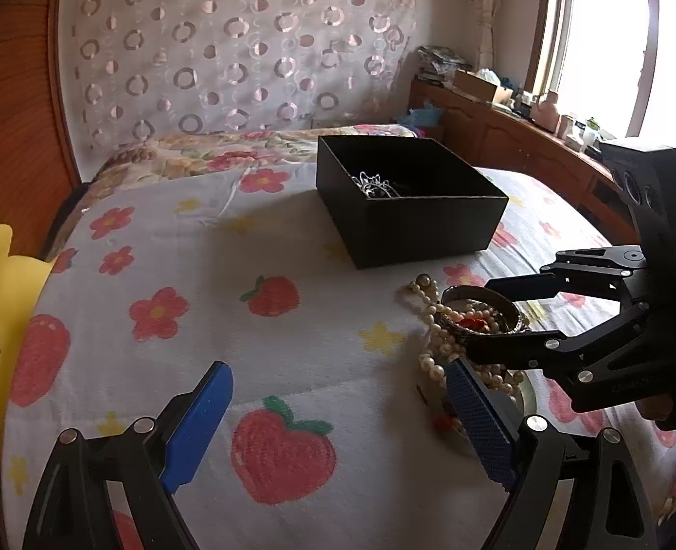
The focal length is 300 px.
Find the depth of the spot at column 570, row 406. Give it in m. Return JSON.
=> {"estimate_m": 0.138}
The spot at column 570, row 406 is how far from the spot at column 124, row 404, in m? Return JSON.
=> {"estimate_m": 0.269}
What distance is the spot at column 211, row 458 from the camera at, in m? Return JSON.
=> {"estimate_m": 0.111}
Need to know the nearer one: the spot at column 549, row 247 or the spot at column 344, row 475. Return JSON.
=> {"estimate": "spot at column 344, row 475"}
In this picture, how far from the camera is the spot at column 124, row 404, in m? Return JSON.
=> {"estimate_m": 0.120}
